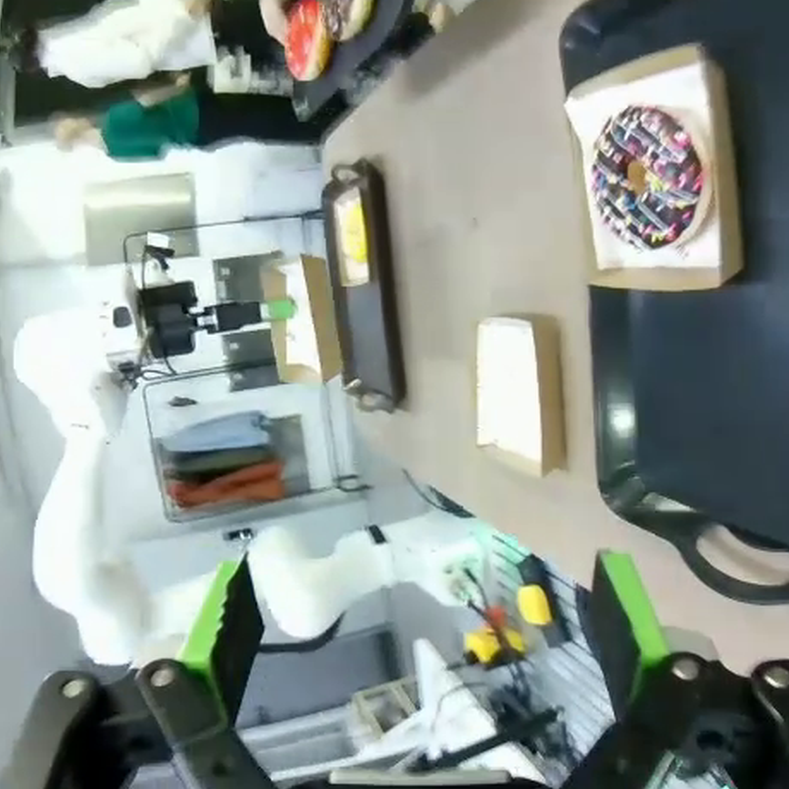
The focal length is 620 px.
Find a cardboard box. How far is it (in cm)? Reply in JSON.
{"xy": [307, 343], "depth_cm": 67.3}
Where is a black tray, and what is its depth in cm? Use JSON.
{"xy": [376, 318], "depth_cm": 98.3}
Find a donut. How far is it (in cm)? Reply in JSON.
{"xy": [650, 184], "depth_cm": 34.0}
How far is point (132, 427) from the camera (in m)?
4.12
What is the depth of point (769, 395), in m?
0.33
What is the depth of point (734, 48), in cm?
29.7
